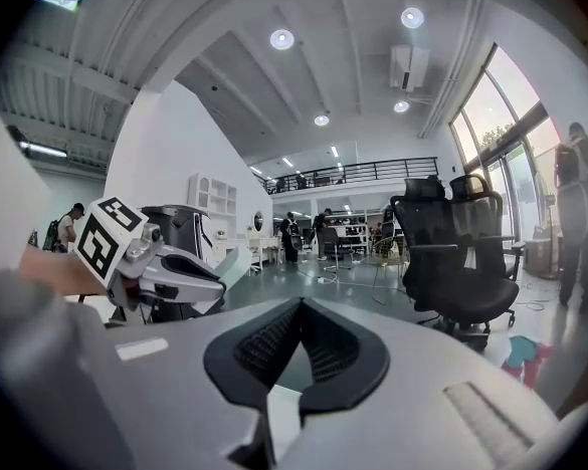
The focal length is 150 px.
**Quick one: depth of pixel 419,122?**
~3.825 m

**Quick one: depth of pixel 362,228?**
~5.470 m

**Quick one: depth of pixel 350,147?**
~5.816 m

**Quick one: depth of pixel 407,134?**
~4.236 m

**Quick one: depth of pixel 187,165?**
~2.211 m

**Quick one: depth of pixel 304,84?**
~3.896 m

